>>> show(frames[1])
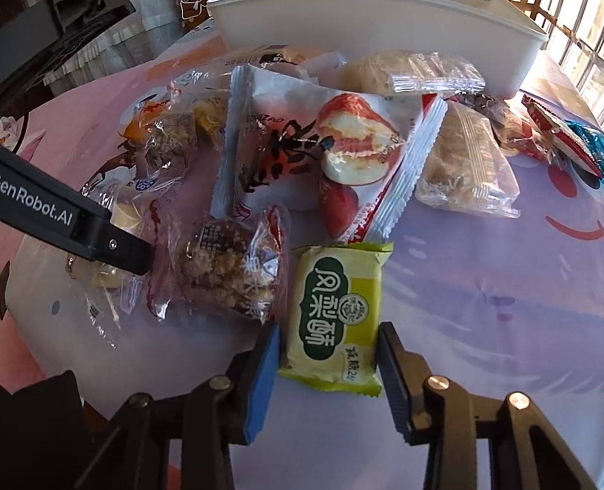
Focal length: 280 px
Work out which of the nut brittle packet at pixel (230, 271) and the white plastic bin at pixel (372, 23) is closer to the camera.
the nut brittle packet
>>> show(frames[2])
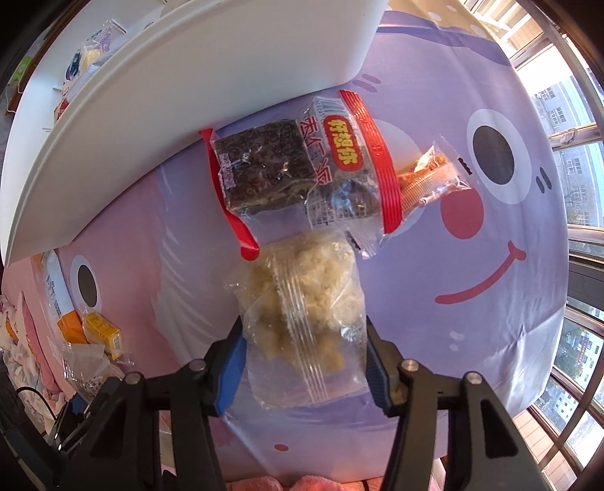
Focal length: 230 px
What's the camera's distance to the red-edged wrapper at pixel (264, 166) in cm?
9.1 centimeters
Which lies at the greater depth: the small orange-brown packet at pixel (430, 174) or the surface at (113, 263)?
the surface at (113, 263)
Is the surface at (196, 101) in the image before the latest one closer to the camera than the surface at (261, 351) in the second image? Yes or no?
no
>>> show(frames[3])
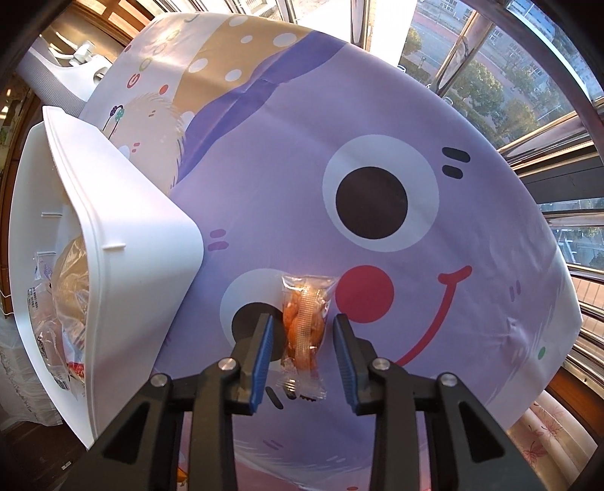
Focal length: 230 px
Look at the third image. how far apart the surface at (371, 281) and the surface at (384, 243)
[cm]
2.2 centimeters
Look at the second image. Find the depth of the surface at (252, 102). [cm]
9.1 centimeters
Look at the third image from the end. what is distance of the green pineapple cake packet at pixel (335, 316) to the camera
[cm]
11.3 centimeters
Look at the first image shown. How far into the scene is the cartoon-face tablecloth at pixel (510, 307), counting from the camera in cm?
11.7 centimeters
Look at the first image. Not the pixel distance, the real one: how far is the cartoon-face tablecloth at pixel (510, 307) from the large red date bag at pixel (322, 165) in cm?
12.2 centimeters
